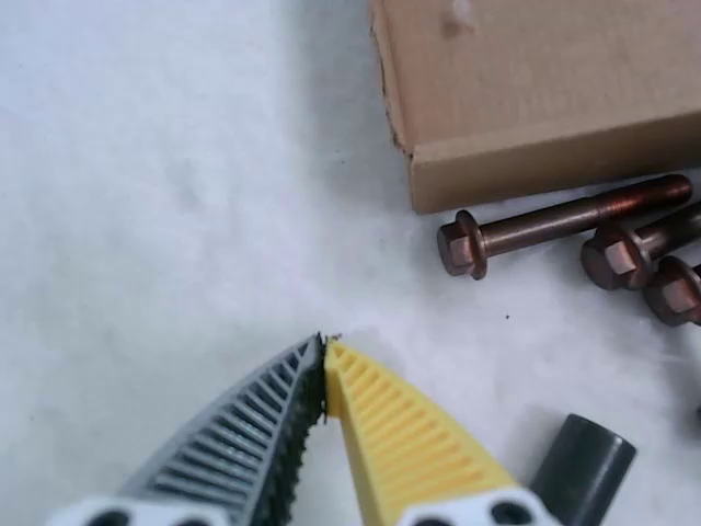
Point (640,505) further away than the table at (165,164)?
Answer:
no
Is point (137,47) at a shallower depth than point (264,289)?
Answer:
no
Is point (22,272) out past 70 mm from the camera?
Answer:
yes
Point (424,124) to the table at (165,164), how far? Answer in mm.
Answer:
84 mm
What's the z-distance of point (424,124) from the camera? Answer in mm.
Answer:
149 mm
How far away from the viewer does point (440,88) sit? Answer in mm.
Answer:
151 mm
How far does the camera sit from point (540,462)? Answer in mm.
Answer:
129 mm
